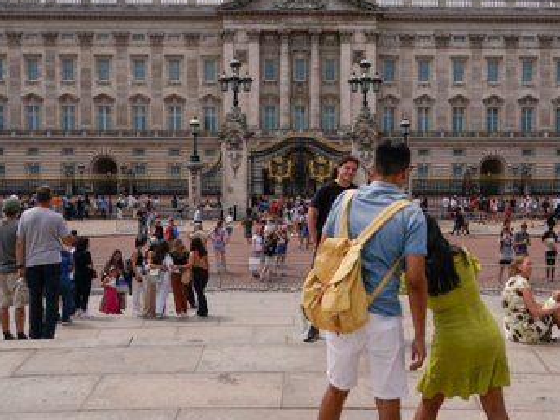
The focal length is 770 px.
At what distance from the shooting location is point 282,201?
38781mm

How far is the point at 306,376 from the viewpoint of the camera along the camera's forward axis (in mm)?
7535

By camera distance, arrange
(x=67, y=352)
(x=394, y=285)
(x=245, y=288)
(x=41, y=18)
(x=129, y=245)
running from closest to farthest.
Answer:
(x=394, y=285) → (x=67, y=352) → (x=245, y=288) → (x=129, y=245) → (x=41, y=18)

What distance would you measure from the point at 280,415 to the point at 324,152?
34255 millimetres

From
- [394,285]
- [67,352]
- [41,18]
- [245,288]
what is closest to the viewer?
[394,285]

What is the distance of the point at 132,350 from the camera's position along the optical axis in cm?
863

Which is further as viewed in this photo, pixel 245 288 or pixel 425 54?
pixel 425 54

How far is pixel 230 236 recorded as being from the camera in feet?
108

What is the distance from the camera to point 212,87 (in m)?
64.3

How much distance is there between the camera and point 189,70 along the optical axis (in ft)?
211

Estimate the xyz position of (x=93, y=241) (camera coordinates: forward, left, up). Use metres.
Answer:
(31.77, 7.54, -1.28)

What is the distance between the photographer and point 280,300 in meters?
15.4

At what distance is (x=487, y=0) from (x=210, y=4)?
23.5 meters

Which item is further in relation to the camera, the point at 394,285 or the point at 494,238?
the point at 494,238

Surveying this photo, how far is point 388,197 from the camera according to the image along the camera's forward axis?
15.6 ft

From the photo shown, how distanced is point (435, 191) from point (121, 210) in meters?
26.0

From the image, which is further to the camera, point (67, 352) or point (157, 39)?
point (157, 39)

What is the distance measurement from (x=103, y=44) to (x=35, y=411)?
6114cm

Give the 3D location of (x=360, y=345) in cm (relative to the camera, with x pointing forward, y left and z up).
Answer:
(470, -49, -83)

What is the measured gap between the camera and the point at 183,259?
13.2m

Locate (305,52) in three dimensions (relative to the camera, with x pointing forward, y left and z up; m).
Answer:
(63.51, -2.09, 12.94)

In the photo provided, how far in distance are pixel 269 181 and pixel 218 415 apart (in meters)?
37.8

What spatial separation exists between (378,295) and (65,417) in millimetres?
3168
